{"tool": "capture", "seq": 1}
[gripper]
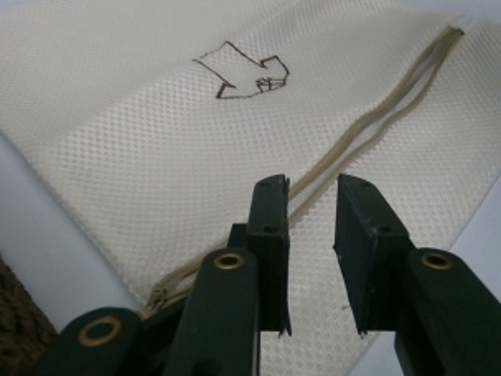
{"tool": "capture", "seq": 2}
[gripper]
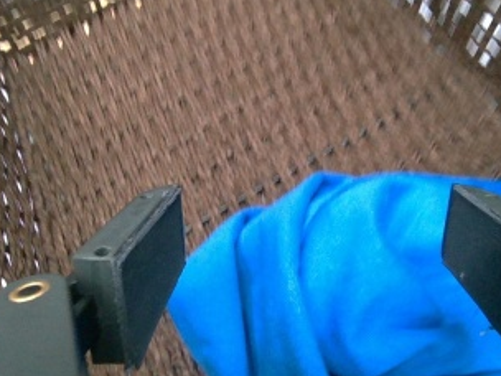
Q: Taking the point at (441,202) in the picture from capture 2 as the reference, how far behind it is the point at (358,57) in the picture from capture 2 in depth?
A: 8.2 centimetres.
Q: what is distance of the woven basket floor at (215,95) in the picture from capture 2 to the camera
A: It's 21.7 centimetres away.
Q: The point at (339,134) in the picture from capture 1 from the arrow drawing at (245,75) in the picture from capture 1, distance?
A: About 8.2 centimetres apart.
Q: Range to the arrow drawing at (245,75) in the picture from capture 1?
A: 24.5 centimetres or so.
